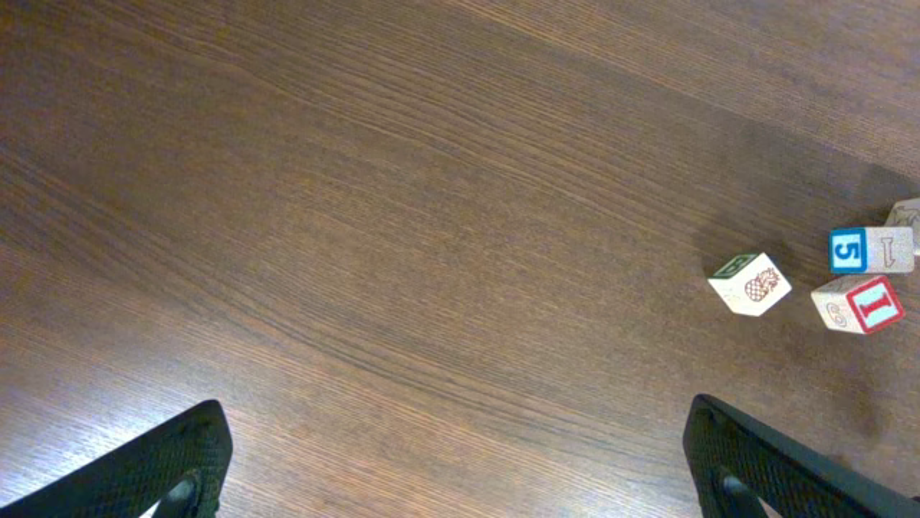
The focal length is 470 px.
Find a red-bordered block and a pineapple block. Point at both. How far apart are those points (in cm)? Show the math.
Red-bordered block: pixel (873, 301), depth ≈ 30.0 cm
Pineapple block: pixel (749, 282), depth ≈ 30.2 cm
Gap across the image ≈ 8.1 cm
Depth gap = 30.2 − 30.0 = 0.2 cm
Total distance = √(gap across the image² + depth gap²) = √(8.1² + 0.2²) = 8.1 cm
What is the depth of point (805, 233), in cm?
33.4
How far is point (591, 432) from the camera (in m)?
0.328
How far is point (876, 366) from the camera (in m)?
0.330
